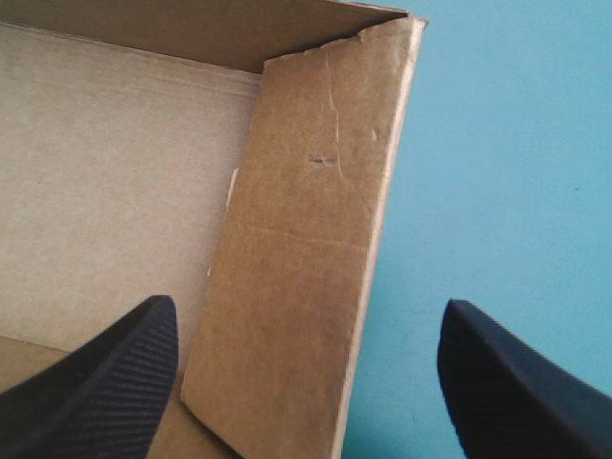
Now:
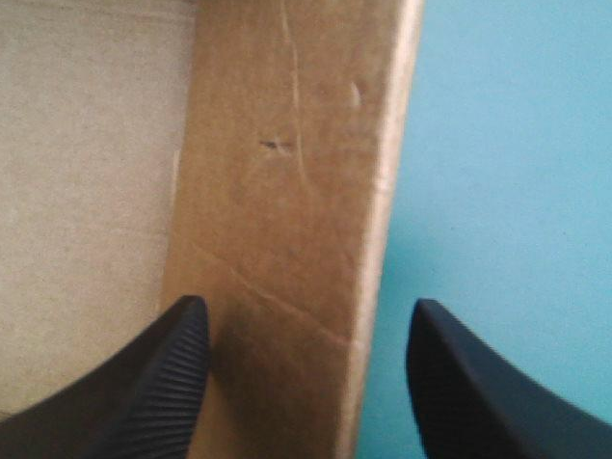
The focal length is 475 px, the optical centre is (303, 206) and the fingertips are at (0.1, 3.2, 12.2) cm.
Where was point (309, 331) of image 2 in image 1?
[343, 249]
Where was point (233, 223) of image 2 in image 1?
[287, 206]
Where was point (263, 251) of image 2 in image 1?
[311, 217]
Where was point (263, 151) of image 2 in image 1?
[312, 165]
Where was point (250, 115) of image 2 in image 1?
[303, 146]
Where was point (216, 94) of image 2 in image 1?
[275, 134]
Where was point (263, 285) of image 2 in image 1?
[310, 236]
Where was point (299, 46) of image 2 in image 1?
[340, 111]
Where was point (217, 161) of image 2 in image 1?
[273, 173]
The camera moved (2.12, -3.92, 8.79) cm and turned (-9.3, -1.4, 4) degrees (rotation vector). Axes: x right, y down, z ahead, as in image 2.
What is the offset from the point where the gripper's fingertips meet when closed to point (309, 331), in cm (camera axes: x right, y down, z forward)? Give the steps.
Same point in image 1: (343, 249)
Lens distortion: small
Corrected for the turn = (343, 249) rotated by (9.3, 1.4, -4) degrees = (355, 168)
Shift in y = 168 - 331 = -163 px
Pixels from centre = 168 - 206 = -38 px
Depth = (focal length * move down - pixels from centre * move ahead) / shift = (475 * (-3.92) - (-38) * 8.79) / (-163) = (-1862 - (-334.02)) / (-163) = -1527.98 / (-163) = 9.4 cm
Right of the camera = (x - centre x) * depth / focal length = (309 - 303) * 9.4 / 475 = 0.1 cm
Down from the camera = (y - centre y) * depth / focal length = (331 - 206) * 9.4 / 475 = 2.5 cm
From the fingertips = (right, down, depth) - fingertips = (0.1, 2.5, 9.4) - (0.1, 3.2, 12.2) = (0.0, -0.7, -2.8) cm
Between the fingers? maybe
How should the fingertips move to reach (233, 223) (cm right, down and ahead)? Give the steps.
Same point in image 1: (287, 206)
Lens distortion: small
Corrected for the turn = (287, 206) rotated by (9.3, 1.4, -4) degrees = (296, 129)
Shift in y = 129 - 223 = -94 px
Pixels from centre = 129 - 206 = -77 px
Depth = (focal length * move down - pixels from centre * move ahead) / shift = (475 * (-3.92) - (-77) * 8.79) / (-94) = (-1862 - (-676.83)) / (-94) = -1185.17 / (-94) = 12.6 cm
Right of the camera = (x - centre x) * depth / focal length = (233 - 303) * 12.6 / 475 = -1.9 cm
Down from the camera = (y - centre y) * depth / focal length = (223 - 206) * 12.6 / 475 = 0.5 cm
From the fingertips = (right, down, depth) - fingertips = (-1.9, 0.5, 12.6) - (0.1, 3.2, 12.2) = (-2.0, -2.7, 0.4) cm
Between the fingers? no
